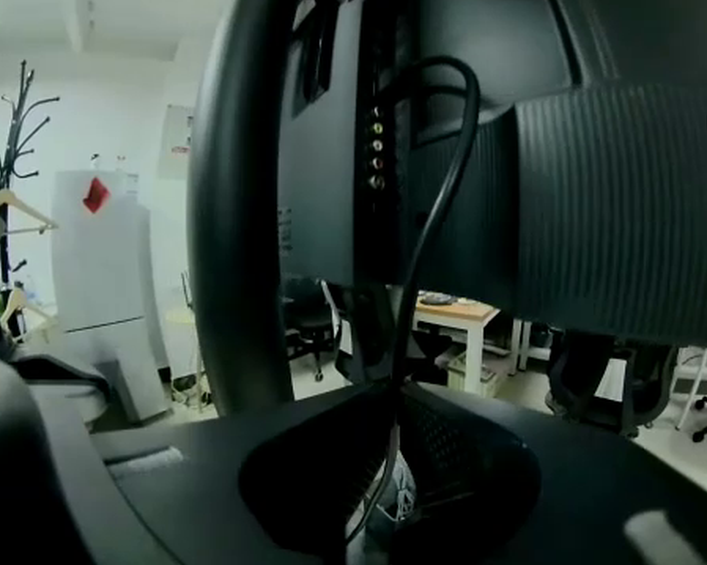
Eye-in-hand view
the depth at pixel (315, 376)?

1.850 m

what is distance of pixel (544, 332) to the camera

1.521 m

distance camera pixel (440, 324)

1.042 m

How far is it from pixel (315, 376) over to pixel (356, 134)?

1.927 m

